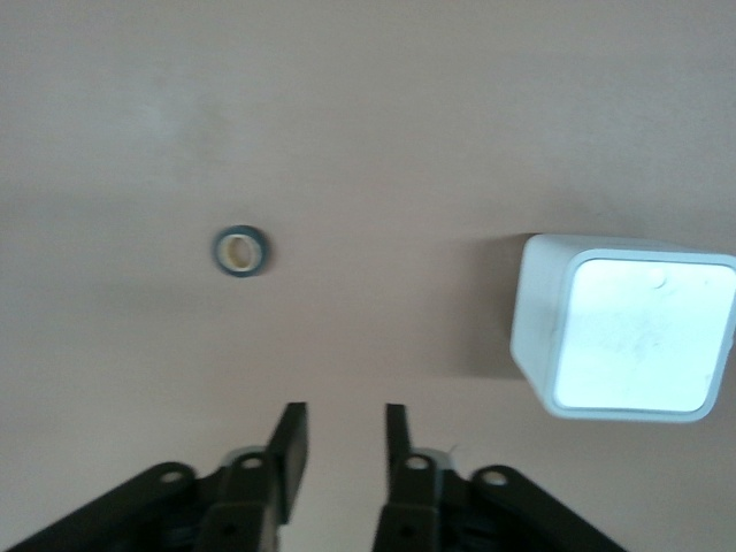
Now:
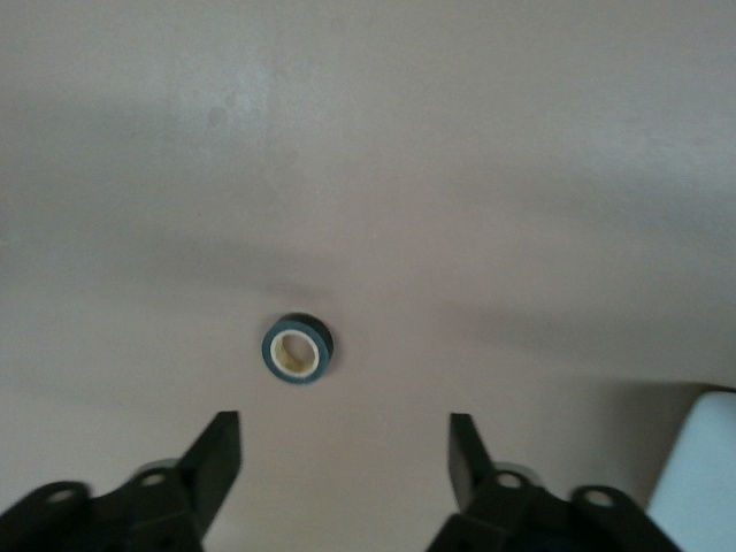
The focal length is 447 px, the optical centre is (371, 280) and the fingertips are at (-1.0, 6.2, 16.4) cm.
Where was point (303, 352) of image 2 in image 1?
[245, 252]
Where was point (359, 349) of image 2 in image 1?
[287, 246]
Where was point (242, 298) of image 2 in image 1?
[195, 217]
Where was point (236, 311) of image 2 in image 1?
[191, 228]
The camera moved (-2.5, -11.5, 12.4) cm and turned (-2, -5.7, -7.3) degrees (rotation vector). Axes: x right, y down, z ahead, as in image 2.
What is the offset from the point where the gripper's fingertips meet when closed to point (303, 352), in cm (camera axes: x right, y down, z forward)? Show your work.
Match in image 1: (245, 252)
Lens distortion: small
Corrected for the turn = (245, 252) rotated by (2, 5.7, 7.3) degrees = (297, 224)
Disparity in y = 224 - 352 = -128 px
Pixels from centre = 224 - 280 = -56 px
Depth = (focal length * move down - pixels from centre * move ahead) / disparity = (447 * (-11.5) - (-56) * 12.4) / (-128) = (-5140.5 - (-694.4)) / (-128) = -4446.1 / (-128) = 34.7 cm
Right of the camera = (x - centre x) * depth / focal length = (303 - 371) * 34.7 / 447 = -5.3 cm
Down from the camera = (y - centre y) * depth / focal length = (352 - 280) * 34.7 / 447 = 5.6 cm
From the fingertips = (right, down, depth) - fingertips = (-5.3, 5.6, 34.7) - (-1.0, 6.2, 16.4) = (-4.3, -0.6, 18.3) cm
Is that point where the fingertips would close? no
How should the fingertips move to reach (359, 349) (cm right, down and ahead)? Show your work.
Match in image 1: (287, 246)
Lens distortion: small
Corrected for the turn = (287, 246) rotated by (2, 5.7, 7.3) degrees = (338, 223)
Disparity in y = 223 - 349 = -126 px
Pixels from centre = 223 - 280 = -57 px
Depth = (focal length * move down - pixels from centre * move ahead) / disparity = (447 * (-11.5) - (-57) * 12.4) / (-126) = (-5140.5 - (-706.8)) / (-126) = -4433.7 / (-126) = 35.2 cm
Right of the camera = (x - centre x) * depth / focal length = (359 - 371) * 35.2 / 447 = -0.9 cm
Down from the camera = (y - centre y) * depth / focal length = (349 - 280) * 35.2 / 447 = 5.4 cm
From the fingertips = (right, down, depth) - fingertips = (-0.9, 5.4, 35.2) - (-1.0, 6.2, 16.4) = (0.1, -0.8, 18.8) cm
Is that point where the fingertips would close? no
